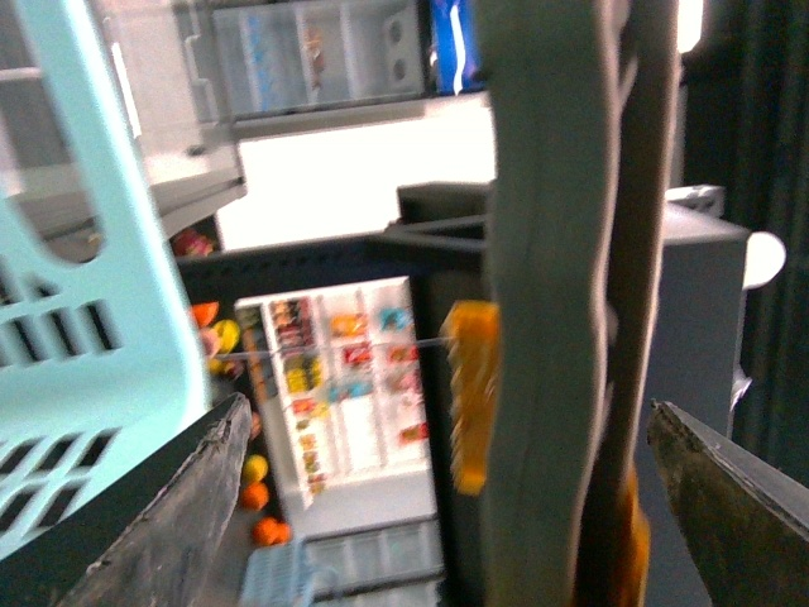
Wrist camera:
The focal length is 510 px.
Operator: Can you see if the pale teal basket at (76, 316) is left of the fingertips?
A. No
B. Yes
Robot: B.
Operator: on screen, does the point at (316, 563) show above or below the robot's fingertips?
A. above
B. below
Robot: B.
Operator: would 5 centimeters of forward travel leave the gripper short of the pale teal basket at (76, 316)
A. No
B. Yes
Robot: B.
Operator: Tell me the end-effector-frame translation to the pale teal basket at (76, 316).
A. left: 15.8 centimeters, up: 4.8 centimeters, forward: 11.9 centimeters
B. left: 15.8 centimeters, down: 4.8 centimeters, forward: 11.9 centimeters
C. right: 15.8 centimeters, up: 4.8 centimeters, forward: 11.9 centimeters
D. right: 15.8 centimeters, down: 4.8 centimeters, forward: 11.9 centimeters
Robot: B.
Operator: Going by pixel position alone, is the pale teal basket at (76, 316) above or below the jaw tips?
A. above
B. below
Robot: A.
